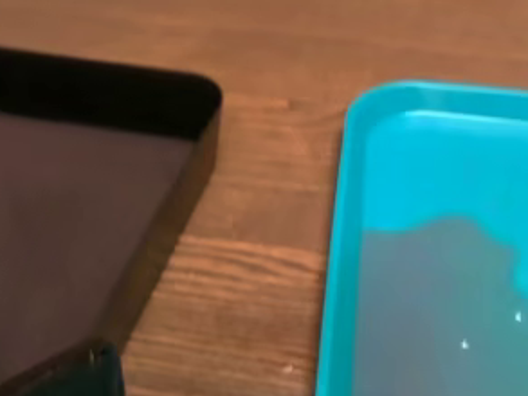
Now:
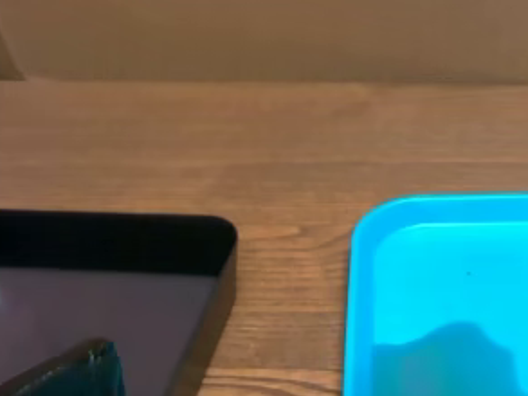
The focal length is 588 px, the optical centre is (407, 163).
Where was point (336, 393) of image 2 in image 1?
[319, 274]
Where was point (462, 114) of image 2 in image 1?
[470, 4]
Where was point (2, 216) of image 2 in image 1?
out of view
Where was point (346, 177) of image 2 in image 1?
[342, 55]
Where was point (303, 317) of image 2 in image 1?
[288, 194]
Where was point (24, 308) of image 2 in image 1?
out of view
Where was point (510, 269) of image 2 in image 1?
[512, 167]
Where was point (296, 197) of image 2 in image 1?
[287, 69]
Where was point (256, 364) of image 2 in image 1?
[235, 236]
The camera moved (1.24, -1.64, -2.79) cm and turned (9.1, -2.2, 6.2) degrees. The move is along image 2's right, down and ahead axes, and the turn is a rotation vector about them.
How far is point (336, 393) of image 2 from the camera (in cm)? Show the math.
Match in image 1: (319, 274)
Lens distortion: small
With the camera's turn undone = (319, 274) rotated by (-9.1, 2.2, -6.2) degrees = (357, 382)
Parallax in x = 357 - 336 = 21 px
Pixels from centre = 357 - 407 = -50 px
Depth = (focal length * move right - pixels from centre * move ahead) / parallax = (588 * 1.24 - (-50) * (-2.79)) / 21 = (729.12 - 139.5) / 21 = 589.62 / 21 = 28.1 cm
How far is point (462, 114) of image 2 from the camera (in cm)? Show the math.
Match in image 1: (470, 4)
Lens distortion: small
With the camera's turn undone = (470, 4) rotated by (-9.1, 2.2, -6.2) degrees = (479, 93)
Parallax in y = 93 - 114 = -21 px
Pixels from centre = 93 - 163 = -70 px
Depth = (focal length * move down - pixels from centre * move ahead) / parallax = (588 * (-1.64) - (-70) * (-2.79)) / (-21) = (-964.32 - 195.3) / (-21) = -1159.62 / (-21) = 55.2 cm
